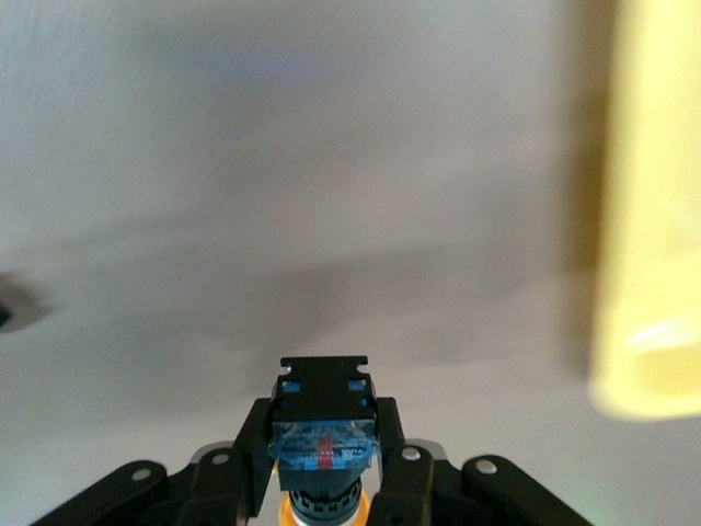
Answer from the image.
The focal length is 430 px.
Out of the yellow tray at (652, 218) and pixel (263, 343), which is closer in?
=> The yellow tray at (652, 218) is in front.
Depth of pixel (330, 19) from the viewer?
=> Pixel (330, 19) sits about 15 cm away.
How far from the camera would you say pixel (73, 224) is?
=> It's roughly 20 cm from the lens.
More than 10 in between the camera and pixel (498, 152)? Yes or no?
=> no
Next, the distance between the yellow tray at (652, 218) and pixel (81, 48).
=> Roughly 25 cm in a straight line.
